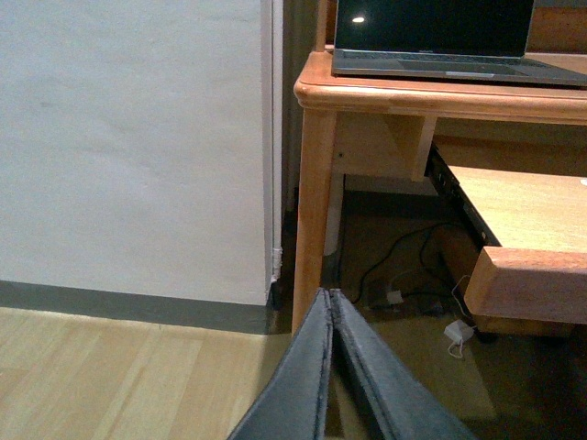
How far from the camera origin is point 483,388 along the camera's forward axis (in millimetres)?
909

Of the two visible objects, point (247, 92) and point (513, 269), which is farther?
point (247, 92)

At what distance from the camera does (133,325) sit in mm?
1045

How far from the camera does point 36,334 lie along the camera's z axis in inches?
39.66

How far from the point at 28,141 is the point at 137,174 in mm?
231

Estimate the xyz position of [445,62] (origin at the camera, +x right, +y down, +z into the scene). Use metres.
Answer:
(0.193, -0.206, 0.461)

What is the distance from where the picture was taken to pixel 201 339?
101.1 centimetres

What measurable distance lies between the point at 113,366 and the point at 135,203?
0.438 m

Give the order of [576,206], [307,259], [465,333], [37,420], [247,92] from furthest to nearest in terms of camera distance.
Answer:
[465,333], [37,420], [247,92], [307,259], [576,206]

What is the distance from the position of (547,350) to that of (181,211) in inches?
41.17

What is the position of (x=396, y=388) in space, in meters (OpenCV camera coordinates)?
(0.019, 0.029, 0.066)

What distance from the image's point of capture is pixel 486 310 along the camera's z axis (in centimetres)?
24.4

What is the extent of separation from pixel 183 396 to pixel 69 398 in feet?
0.886

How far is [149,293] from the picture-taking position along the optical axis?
38.80 inches

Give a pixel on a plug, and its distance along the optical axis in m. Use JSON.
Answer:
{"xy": [455, 332], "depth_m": 1.021}

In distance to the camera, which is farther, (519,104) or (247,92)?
(247,92)

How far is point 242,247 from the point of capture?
87.7cm

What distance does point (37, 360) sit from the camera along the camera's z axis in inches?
36.99
